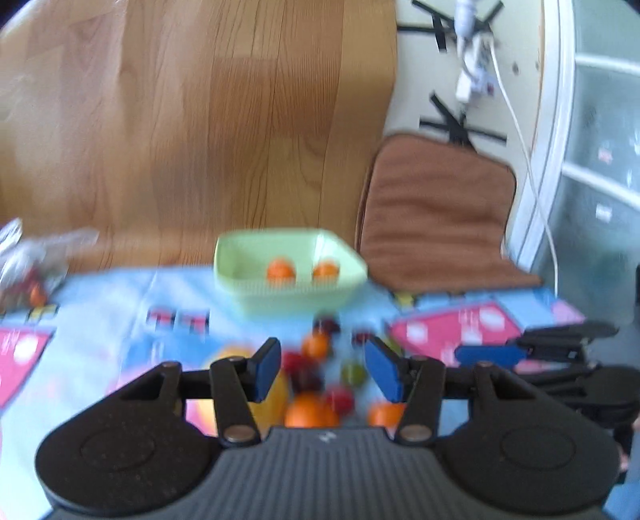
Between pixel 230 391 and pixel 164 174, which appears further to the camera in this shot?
pixel 164 174

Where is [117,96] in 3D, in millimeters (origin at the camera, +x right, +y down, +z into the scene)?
(-298, -253, 284)

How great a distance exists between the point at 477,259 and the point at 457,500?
0.563m

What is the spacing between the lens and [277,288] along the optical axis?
285 millimetres

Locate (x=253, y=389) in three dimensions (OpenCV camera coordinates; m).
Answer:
(-0.027, 0.041, 0.100)

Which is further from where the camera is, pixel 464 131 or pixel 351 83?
pixel 464 131

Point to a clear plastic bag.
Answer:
(28,264)

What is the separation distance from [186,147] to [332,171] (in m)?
0.226

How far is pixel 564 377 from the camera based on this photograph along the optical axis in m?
0.122

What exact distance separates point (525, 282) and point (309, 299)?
1.287 ft

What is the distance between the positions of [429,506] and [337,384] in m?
0.220

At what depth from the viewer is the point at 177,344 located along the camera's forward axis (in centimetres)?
26.7

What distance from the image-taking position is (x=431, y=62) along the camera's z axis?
38.5cm

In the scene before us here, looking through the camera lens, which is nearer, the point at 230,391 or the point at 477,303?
the point at 230,391

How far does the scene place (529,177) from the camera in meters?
0.554

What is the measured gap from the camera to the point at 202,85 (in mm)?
315

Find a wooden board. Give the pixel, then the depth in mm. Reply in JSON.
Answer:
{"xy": [200, 120], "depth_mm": 343}

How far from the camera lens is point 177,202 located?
1.320ft

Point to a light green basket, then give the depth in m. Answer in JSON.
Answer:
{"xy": [288, 296], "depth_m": 0.298}

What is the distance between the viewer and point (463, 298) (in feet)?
1.323
